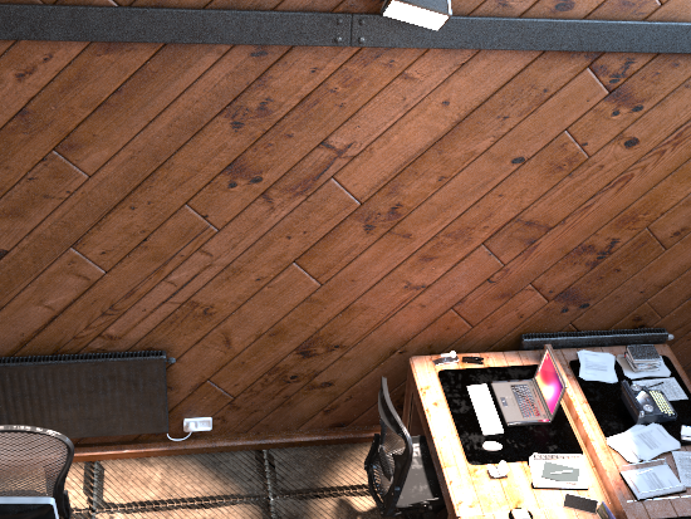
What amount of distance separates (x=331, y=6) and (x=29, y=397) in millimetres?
2888

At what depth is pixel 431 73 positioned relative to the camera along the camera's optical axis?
5983 mm

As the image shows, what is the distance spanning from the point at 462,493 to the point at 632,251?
1.97 m

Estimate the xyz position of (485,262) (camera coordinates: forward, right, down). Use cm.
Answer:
(670, 85, 1)

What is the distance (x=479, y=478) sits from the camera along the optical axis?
5995mm

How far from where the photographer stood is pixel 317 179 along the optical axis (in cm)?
624

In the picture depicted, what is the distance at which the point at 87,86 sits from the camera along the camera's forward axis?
5.77 m

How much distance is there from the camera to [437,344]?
23.0 ft

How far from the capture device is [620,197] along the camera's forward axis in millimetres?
6588

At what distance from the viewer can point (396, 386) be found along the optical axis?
715 centimetres

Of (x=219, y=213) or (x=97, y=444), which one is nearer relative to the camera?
(x=219, y=213)

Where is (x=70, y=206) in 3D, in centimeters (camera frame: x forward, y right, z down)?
(613, -145, -28)

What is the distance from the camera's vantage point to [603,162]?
253 inches

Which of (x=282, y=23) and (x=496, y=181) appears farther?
(x=496, y=181)

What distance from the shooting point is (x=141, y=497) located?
6.80 metres

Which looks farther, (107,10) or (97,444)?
(97,444)

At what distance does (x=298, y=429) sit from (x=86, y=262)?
180cm

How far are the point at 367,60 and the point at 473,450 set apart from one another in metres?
2.20

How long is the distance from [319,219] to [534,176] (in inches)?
49.8

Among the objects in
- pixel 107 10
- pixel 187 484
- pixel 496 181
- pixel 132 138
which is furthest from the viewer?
pixel 187 484

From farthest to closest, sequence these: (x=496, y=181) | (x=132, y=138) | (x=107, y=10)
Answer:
(x=496, y=181) → (x=132, y=138) → (x=107, y=10)

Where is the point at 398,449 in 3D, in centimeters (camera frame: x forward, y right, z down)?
(599, 29, 103)

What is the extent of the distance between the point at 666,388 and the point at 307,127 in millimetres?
2729
